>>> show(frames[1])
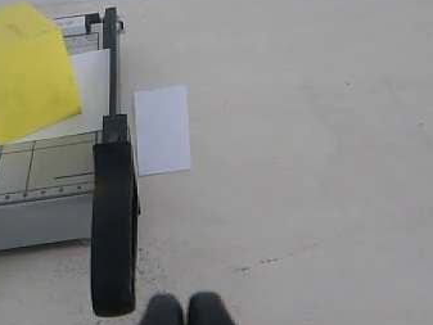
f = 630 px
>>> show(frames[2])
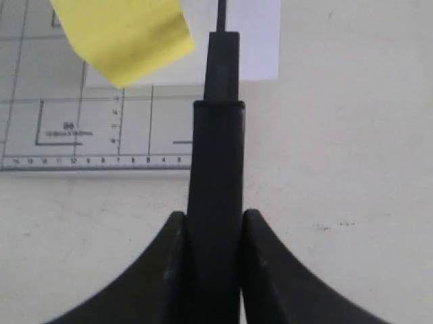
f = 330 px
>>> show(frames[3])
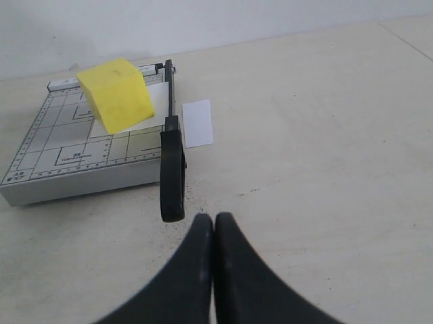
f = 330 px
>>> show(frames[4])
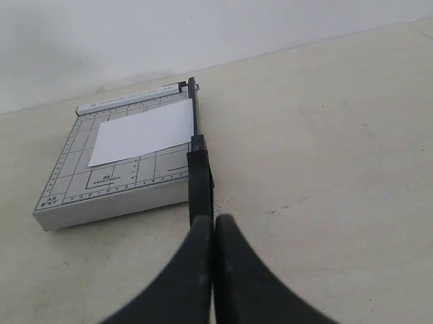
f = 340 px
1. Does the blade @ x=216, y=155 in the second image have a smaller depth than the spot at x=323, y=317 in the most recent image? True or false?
False
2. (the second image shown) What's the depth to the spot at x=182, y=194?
244 millimetres
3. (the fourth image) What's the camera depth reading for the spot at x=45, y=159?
518 millimetres
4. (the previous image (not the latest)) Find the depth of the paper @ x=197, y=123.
455 millimetres
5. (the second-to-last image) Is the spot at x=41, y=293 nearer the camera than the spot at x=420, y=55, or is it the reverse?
The spot at x=41, y=293
